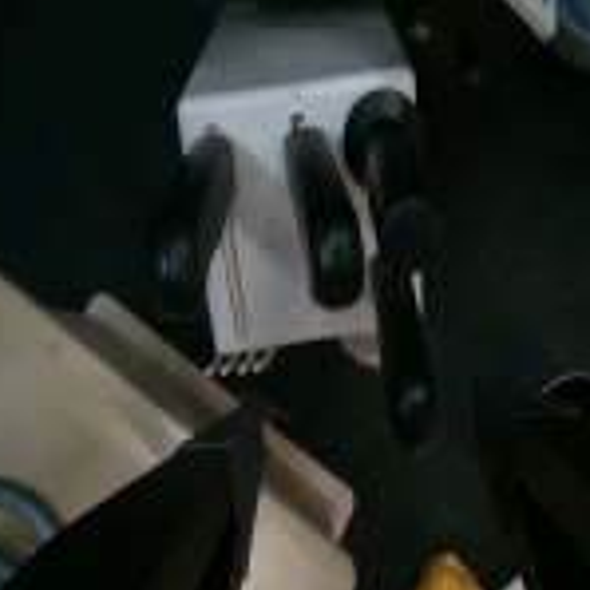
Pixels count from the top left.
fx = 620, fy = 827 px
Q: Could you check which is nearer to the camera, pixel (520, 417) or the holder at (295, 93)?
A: pixel (520, 417)
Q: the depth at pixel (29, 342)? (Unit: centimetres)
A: 20.7 cm
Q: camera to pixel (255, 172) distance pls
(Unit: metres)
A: 0.185 m
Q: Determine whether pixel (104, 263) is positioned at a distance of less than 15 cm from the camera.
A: no
